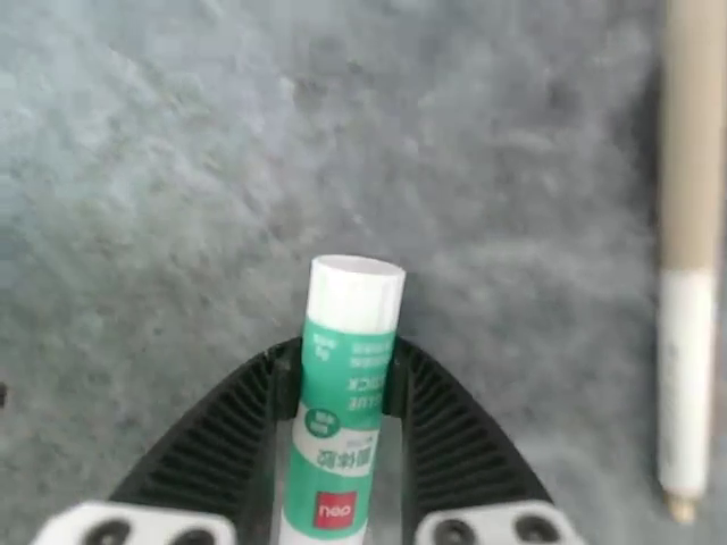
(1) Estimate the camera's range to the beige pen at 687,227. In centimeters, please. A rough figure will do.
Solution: 11 cm.
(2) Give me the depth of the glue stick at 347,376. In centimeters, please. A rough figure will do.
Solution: 11 cm.
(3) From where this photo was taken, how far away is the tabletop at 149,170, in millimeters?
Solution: 110 mm.
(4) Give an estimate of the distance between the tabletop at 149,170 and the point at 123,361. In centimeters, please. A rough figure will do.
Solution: 5 cm.
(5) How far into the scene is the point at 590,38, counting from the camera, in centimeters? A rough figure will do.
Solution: 10 cm.
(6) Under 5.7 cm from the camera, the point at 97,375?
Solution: No.
